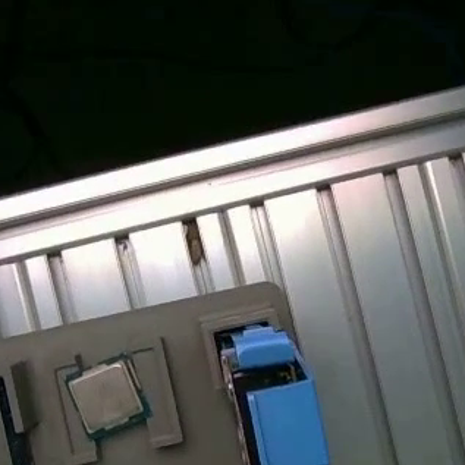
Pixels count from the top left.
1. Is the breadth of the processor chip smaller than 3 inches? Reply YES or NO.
YES.
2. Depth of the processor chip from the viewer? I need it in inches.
Around 12.2 inches.
